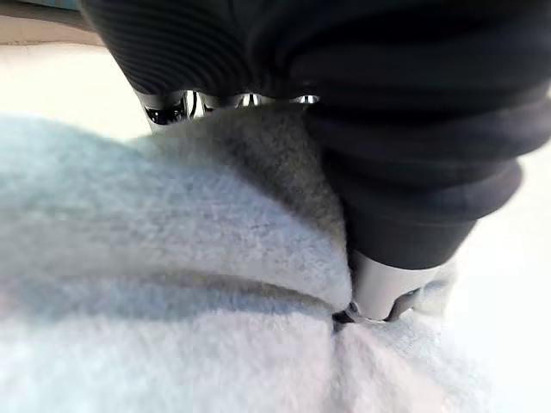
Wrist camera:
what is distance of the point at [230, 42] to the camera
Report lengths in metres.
Somewhere near 0.078 metres.
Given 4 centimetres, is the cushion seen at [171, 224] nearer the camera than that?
No
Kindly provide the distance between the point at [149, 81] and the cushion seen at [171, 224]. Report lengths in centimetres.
The distance is about 6.2 centimetres.
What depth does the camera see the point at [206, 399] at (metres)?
I'd say 0.091 metres.
